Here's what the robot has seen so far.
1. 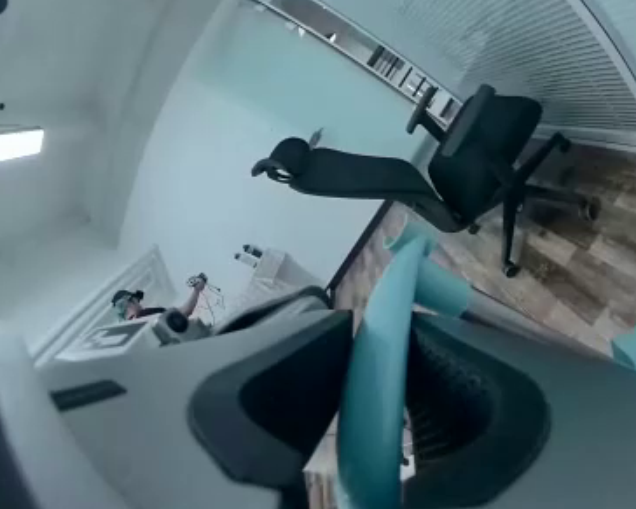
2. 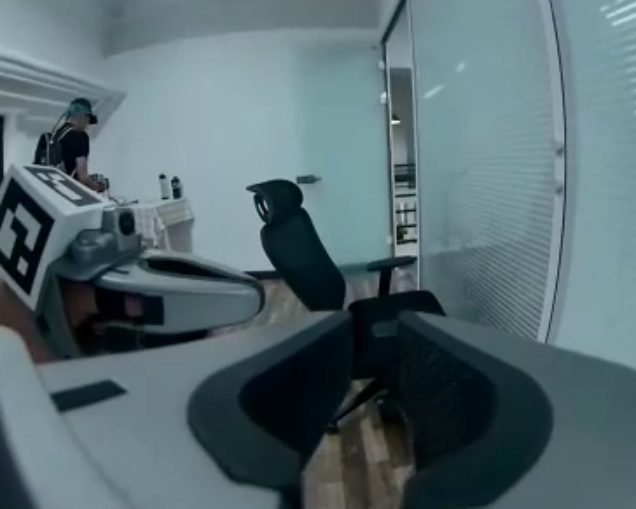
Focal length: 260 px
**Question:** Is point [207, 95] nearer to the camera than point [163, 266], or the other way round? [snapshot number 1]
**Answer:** point [207, 95]

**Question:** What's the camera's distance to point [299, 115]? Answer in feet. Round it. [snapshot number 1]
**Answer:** 7

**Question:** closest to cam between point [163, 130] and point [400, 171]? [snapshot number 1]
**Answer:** point [400, 171]

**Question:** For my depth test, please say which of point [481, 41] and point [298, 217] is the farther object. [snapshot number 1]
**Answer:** point [298, 217]

